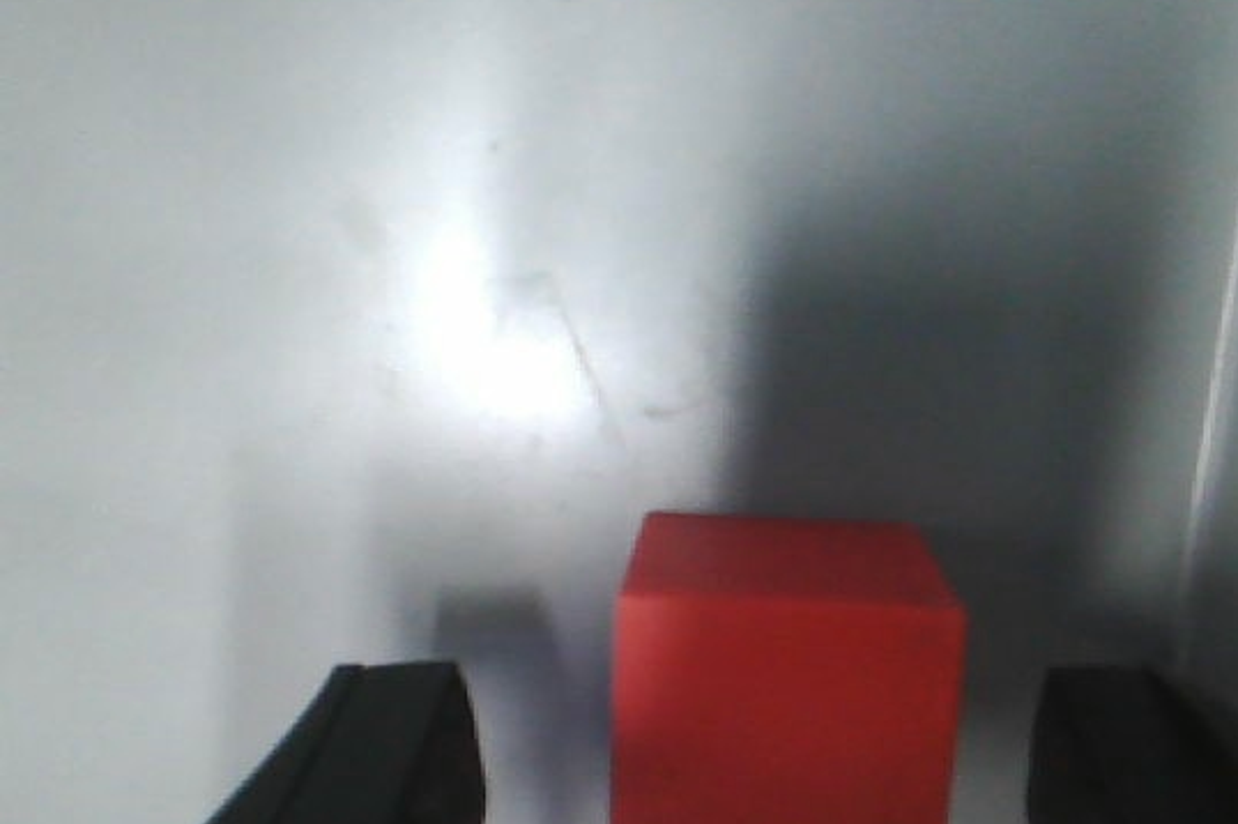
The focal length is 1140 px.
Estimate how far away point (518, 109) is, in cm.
14.7
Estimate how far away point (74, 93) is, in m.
0.15
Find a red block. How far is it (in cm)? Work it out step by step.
Pixel: (785, 647)
Opposite edges: (614, 710), (956, 727)
Size in the image = sqrt((956 - 614)**2 + (727 - 710)**2) = 342 px
Actual size ~ 3.7 cm
Depth = focal length * actual size / size in the image = 1140 * 3.7 / 342 = 12.3 cm
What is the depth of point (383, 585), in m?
0.16
